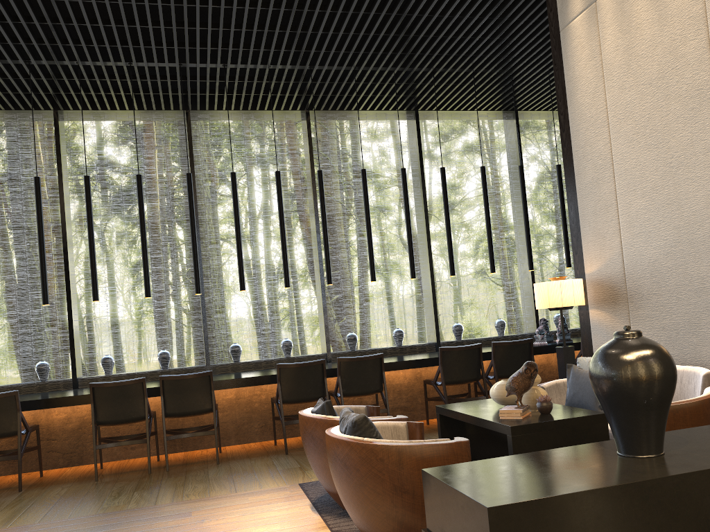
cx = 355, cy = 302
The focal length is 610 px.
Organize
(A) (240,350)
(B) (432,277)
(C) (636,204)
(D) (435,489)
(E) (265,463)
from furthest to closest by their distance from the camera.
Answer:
(B) (432,277)
(A) (240,350)
(E) (265,463)
(C) (636,204)
(D) (435,489)

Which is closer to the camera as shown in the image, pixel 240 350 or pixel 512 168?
pixel 240 350

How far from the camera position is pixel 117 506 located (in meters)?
4.30

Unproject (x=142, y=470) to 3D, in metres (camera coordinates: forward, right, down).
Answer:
(5.46, -1.89, 1.49)

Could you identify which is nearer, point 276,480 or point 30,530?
point 30,530

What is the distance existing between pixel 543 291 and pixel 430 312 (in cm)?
347

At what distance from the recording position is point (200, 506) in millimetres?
4106

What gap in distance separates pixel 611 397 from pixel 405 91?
19.8 ft

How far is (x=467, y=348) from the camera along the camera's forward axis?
608 cm

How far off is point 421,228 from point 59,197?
4.53m

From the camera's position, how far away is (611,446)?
8.24ft

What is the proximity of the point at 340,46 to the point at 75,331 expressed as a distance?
4.46 metres

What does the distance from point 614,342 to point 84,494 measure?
4117mm

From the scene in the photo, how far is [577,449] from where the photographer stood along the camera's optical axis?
2.50 meters

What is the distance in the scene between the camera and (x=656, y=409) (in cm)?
225

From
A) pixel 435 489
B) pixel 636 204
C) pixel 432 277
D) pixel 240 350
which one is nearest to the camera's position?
pixel 435 489

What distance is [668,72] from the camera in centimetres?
399

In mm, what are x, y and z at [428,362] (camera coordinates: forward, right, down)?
(6500, 782, 639)

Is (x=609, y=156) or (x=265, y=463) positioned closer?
(x=609, y=156)

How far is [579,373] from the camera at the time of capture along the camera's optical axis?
13.8 feet

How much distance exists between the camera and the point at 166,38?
20.3 ft

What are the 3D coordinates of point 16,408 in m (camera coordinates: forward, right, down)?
(5.15, -2.84, 0.89)

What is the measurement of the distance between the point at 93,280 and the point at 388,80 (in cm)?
396
